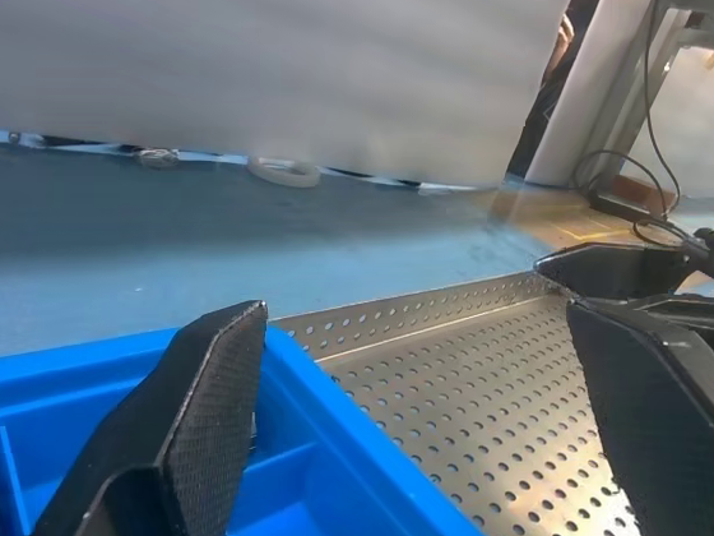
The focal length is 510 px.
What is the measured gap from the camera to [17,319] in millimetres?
273

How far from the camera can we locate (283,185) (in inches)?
24.11

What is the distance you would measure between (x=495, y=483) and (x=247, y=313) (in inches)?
8.71

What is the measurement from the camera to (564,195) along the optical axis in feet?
3.421

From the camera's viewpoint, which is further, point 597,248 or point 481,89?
point 481,89

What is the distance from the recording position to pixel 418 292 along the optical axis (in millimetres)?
382

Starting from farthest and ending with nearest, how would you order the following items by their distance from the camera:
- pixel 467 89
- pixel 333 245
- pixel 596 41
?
pixel 596 41 > pixel 467 89 > pixel 333 245

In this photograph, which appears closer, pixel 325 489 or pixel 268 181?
pixel 325 489

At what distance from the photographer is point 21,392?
17.5cm

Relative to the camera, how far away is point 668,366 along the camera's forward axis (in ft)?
0.229

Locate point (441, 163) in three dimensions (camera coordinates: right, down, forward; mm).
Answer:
(140, -169, 806)

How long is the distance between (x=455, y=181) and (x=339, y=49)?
323 mm

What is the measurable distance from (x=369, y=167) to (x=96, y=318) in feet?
1.662

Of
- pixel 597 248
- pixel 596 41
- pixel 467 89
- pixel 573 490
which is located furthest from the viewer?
pixel 596 41

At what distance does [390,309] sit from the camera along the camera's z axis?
361 millimetres

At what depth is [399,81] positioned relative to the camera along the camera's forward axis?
2.242 feet

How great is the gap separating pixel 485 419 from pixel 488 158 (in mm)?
646

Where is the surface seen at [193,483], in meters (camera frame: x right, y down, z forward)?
(-0.021, 0.028, 0.065)

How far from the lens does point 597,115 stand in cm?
105.4

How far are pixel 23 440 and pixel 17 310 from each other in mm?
135

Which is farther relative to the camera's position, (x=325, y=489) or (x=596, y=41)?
(x=596, y=41)

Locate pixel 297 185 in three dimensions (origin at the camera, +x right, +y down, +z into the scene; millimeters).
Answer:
(-72, -103, 626)

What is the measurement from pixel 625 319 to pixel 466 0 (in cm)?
70.9
